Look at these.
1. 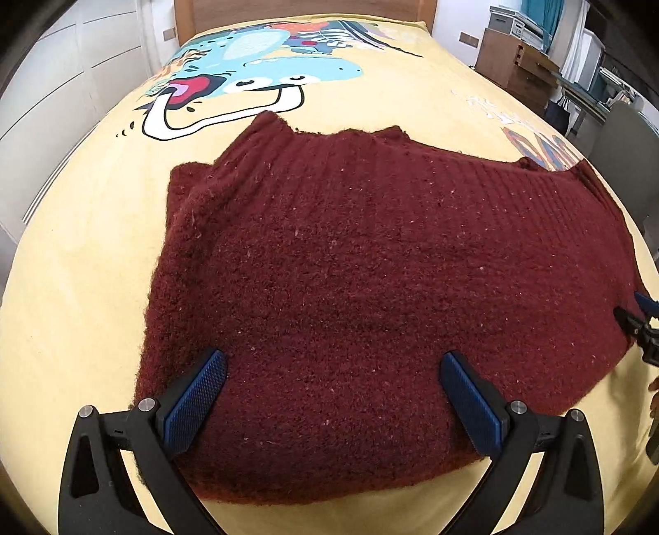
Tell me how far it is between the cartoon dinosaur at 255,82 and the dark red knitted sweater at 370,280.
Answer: Approximately 0.41 m.
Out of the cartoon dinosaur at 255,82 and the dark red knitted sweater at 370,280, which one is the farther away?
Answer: The cartoon dinosaur is farther.
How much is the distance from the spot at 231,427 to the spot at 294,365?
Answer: They're about 0.04 m apart.
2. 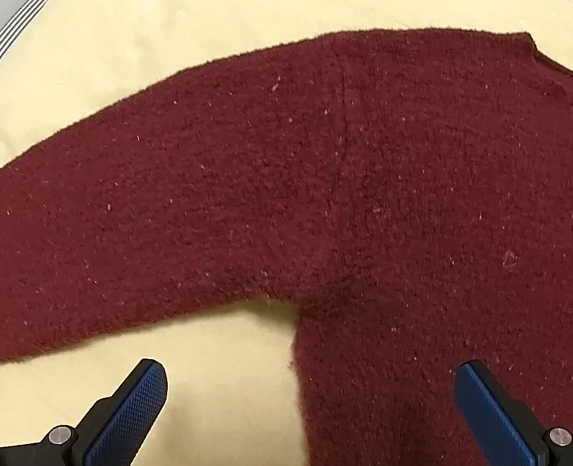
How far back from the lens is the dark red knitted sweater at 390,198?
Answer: Close to 0.17 m.
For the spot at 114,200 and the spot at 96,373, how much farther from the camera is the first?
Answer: My estimate is 0.03 m.
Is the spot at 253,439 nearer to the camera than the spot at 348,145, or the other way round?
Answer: Looks like the spot at 253,439.
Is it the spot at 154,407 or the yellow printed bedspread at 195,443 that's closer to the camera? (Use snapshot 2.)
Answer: The spot at 154,407, I think.
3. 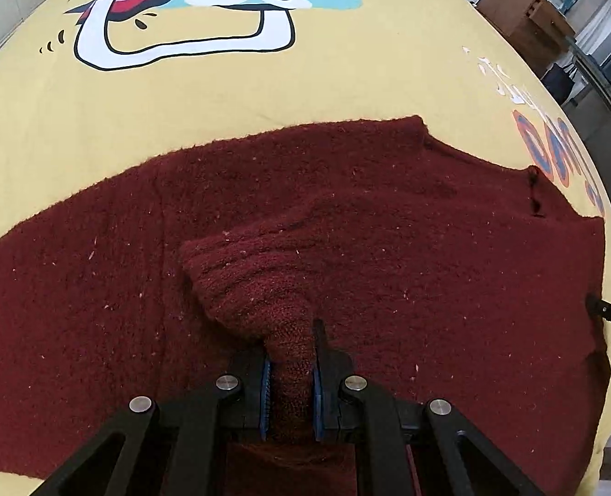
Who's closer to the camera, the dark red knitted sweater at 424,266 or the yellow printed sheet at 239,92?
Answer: It looks like the dark red knitted sweater is nearer.
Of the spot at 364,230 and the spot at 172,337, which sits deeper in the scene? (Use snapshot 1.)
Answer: It would be the spot at 364,230.
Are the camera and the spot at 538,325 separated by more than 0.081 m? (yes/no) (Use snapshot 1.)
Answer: yes
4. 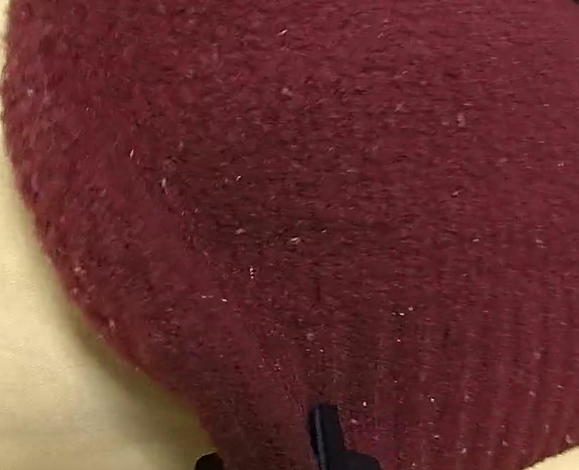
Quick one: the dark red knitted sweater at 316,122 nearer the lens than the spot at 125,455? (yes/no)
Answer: no
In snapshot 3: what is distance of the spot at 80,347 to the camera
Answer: Somewhere near 0.09 m.
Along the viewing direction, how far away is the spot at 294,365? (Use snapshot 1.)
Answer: 0.10 m.
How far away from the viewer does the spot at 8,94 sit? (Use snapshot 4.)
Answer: Its depth is about 0.09 m.
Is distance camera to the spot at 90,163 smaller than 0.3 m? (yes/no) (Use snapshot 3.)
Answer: yes
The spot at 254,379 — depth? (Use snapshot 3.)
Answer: The depth is 0.08 m.
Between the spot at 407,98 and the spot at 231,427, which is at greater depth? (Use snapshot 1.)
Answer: The spot at 407,98, I'd say.
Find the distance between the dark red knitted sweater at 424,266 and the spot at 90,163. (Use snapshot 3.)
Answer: Best guess: 0.21 m.
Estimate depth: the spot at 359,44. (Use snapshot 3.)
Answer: Its depth is about 0.24 m.
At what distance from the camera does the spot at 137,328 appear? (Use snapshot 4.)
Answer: Close to 0.08 m.
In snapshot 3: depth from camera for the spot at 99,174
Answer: Looks like 0.13 m.
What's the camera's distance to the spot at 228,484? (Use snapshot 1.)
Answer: It's roughly 0.07 m from the lens.
